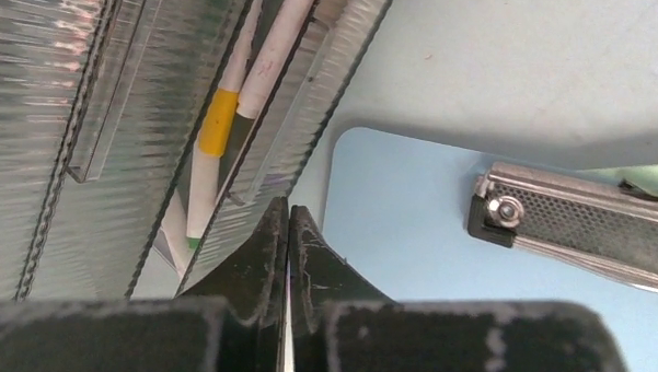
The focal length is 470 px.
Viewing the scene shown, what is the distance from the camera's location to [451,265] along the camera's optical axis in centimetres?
18.4

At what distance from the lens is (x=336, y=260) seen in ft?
0.319

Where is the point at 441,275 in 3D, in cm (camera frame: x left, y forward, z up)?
(-4.3, 18.6, -3.4)

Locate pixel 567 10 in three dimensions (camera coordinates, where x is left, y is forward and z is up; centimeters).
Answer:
(-8.1, 16.2, 6.0)

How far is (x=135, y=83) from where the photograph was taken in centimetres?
12.9

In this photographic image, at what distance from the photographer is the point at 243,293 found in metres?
0.080

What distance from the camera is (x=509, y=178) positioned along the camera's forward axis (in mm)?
163

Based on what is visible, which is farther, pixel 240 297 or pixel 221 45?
pixel 221 45

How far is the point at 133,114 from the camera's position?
5.32 inches

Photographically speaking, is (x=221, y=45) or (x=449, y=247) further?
(x=449, y=247)

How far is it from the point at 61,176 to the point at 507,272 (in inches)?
5.89

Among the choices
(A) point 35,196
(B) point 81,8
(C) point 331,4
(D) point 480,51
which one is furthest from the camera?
(D) point 480,51

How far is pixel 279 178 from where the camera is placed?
184 mm

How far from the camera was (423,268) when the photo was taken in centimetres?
19.0

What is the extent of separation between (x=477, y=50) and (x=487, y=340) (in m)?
0.161

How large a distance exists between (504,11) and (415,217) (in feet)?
0.271

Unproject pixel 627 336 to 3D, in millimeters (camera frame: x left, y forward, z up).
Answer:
(-94, 158, -47)

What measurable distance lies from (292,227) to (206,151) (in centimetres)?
7.2

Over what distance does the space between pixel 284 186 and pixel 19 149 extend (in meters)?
0.100

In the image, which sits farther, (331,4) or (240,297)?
(331,4)

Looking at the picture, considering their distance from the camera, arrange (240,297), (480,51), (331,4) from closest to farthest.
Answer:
(240,297)
(331,4)
(480,51)

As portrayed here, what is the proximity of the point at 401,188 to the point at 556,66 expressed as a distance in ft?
0.230

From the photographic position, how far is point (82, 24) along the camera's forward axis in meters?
0.105
